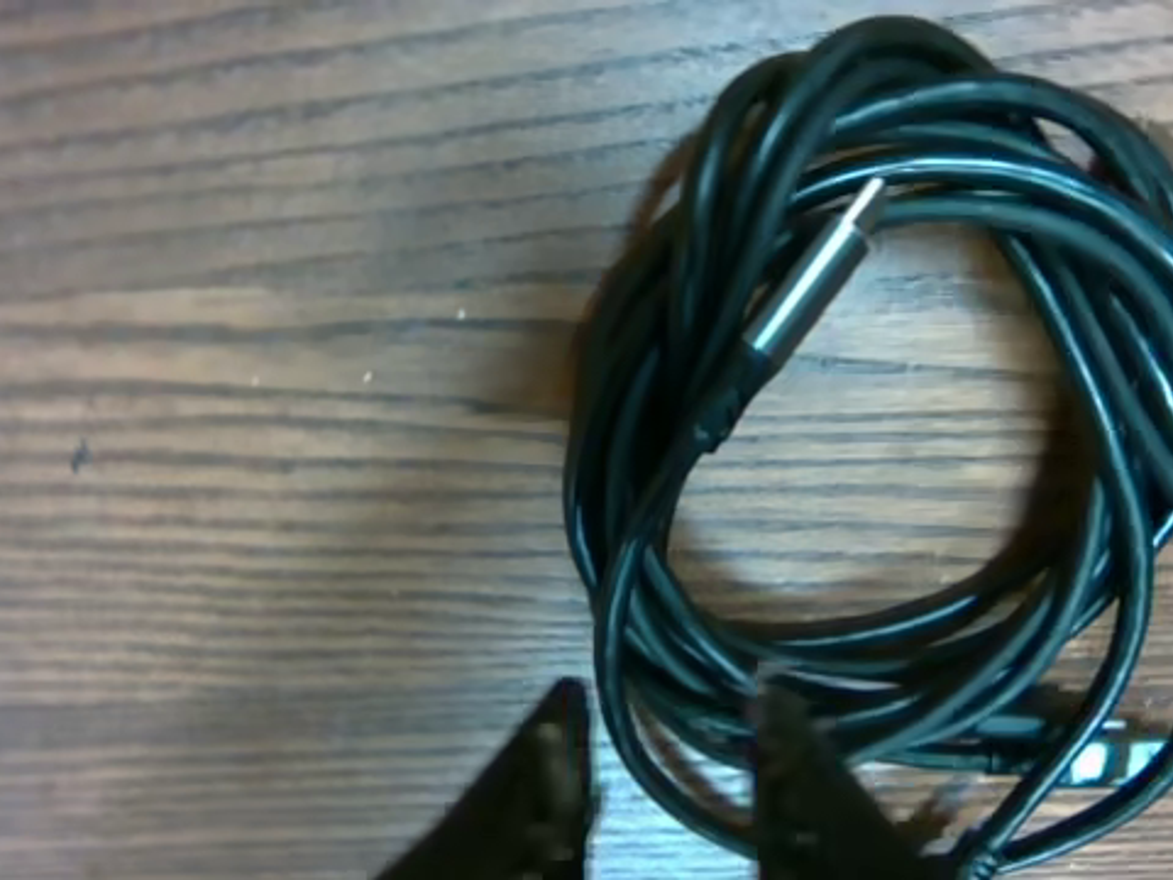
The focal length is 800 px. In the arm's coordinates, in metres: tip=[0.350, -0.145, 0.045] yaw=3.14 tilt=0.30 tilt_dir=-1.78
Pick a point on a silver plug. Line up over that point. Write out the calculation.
Silver plug: pixel (814, 255)
Spot straight below the gripper: (661, 604)
Gap right in the picture ≈ 0.021 m
Gap up in the picture ≈ 0.057 m
Picture right, in the arm's axes = (cos(yaw), sin(yaw)) = (cos(3.14), sin(3.14)) = (-1.000, 0.002)
Picture up, in the arm's axes = (-sin(yaw), cos(yaw)) = (-0.002, -1.000)
Move = gap right × picture right + gap up × picture up = 0.021 × (-1.000, 0.002) + 0.057 × (-0.002, -1.000) = (-0.021, -0.057) m
Goal = tip + move = (0.350, -0.145) + (-0.021, -0.057) = (0.329, -0.202) m
Length of the move = √((-0.021)² + (-0.057)²) = 0.061 m
Already lined up (within 0.02 m)? 0.061 ≥ 0.02, so no
